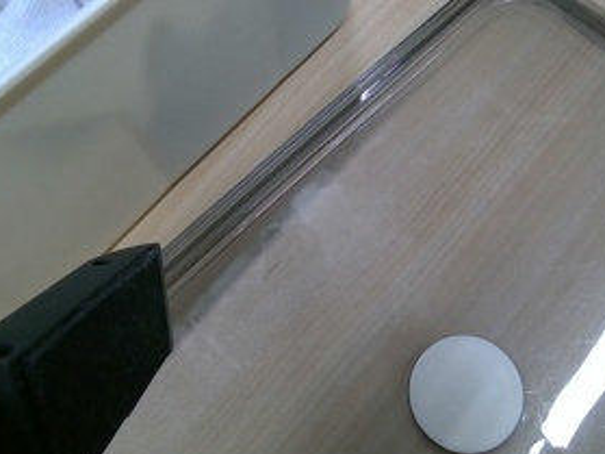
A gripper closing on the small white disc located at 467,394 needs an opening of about 3.6 centimetres.
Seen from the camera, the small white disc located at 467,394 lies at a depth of 14.6 centimetres.
